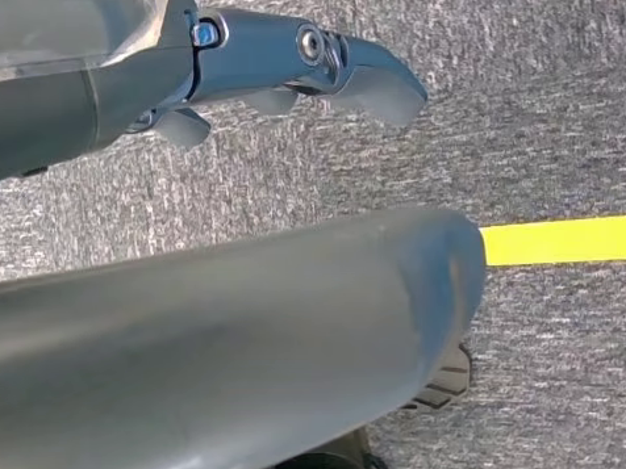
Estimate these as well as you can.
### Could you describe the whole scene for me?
A robotic hand with jointed, dark metallic fingers reaches in from the upper left, and a large smooth grey rounded part fills the lower left. Below them is a speckled grey carpet with a bright yellow strip running in from the right edge. A dark, treaded-looking piece peeks out from under the large grey part.

### So how far away from us is the grey floor at pixel (579, 84) in this picture?
24.3 in.

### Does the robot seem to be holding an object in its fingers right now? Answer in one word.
No

### What is the Euclidean distance between point (464, 447) and the grey floor at pixel (579, 84)?
16.4 in.

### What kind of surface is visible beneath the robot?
It looks like a floor covered in speckled grey carpet.

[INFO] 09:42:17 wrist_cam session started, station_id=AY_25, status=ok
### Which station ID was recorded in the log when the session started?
The recorded station ID was AY_25.

